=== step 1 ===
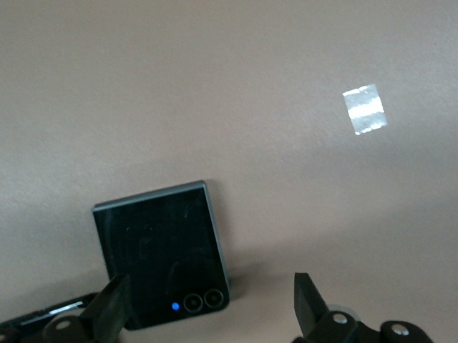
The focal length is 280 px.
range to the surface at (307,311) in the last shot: 12.1 centimeters
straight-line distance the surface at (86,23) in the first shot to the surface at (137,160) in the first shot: 9.5 centimeters
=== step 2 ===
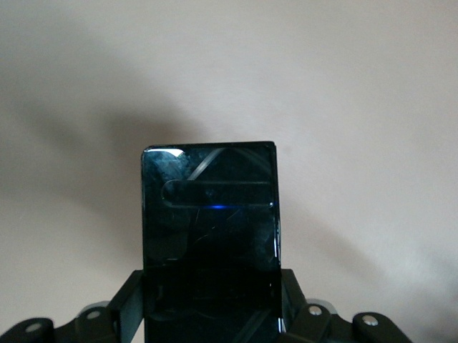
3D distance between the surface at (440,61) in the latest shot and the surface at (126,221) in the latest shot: 35.8 centimeters
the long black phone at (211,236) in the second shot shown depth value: 14.0 centimeters
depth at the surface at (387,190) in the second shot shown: 31.4 centimeters
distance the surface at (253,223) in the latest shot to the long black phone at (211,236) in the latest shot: 2.3 centimeters
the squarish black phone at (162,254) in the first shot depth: 17.4 centimeters
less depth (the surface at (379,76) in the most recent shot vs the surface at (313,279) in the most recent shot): the surface at (379,76) in the most recent shot
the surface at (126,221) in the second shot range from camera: 26.3 centimeters
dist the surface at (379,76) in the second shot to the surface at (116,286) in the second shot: 33.9 centimeters
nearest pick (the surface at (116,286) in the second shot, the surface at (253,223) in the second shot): the surface at (253,223) in the second shot
